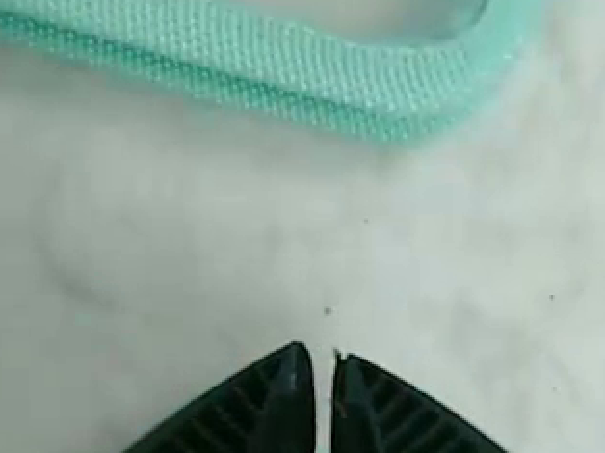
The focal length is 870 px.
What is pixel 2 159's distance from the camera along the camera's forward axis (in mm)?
168

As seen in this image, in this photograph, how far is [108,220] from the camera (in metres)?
0.17

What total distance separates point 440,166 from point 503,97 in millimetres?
20

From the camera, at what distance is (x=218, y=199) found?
0.558 feet

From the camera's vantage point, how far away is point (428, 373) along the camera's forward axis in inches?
6.75

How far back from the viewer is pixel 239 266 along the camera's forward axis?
169 mm

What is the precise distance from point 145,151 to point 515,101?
75 mm

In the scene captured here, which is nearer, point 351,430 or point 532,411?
point 351,430

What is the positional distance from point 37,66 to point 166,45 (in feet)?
0.09

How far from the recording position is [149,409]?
0.16m

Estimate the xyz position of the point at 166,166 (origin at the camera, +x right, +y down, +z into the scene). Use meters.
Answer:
(-0.026, -0.011, 0.170)

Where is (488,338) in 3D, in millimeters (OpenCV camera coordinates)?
(38, 23, 173)

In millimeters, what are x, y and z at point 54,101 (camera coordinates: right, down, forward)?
(-46, -23, 170)

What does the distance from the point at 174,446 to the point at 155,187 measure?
0.07m

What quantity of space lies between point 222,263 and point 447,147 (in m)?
0.05

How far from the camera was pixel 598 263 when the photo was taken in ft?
0.58

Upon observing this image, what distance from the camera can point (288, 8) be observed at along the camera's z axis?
0.559 feet

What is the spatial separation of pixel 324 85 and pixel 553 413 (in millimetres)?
80

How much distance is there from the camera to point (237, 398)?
0.415 feet

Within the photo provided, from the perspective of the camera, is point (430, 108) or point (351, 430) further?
point (430, 108)

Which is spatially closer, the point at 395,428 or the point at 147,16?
the point at 395,428
